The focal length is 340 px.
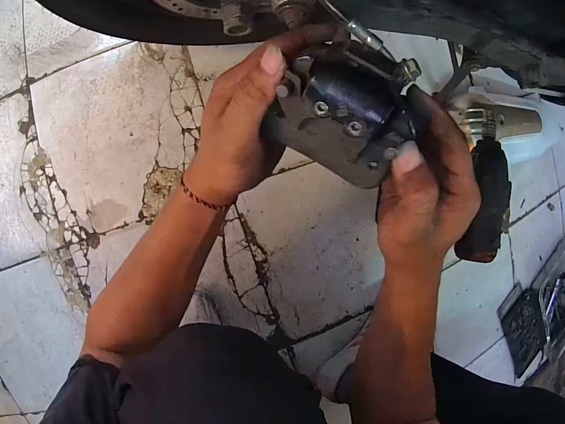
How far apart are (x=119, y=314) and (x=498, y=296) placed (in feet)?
2.768

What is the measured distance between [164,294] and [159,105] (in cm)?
35.3

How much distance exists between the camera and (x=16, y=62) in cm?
43.2

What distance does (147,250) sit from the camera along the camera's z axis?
273mm

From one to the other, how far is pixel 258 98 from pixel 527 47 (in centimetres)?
34.6

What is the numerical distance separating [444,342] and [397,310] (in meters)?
0.580

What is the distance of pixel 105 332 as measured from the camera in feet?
0.933

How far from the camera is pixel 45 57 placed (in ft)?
1.482

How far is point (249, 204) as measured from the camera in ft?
1.834

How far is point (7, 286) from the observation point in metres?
0.460

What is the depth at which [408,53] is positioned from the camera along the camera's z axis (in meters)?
0.635

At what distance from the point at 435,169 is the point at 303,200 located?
1.219 ft

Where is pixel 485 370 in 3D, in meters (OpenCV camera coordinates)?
(0.569, 0.451, 0.753)

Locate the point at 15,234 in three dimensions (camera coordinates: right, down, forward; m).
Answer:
(-0.473, 0.048, 0.466)

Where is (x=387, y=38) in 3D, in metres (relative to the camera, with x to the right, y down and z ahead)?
(0.222, -0.356, 0.616)

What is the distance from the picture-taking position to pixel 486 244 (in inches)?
15.03

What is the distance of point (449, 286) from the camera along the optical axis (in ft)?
2.271
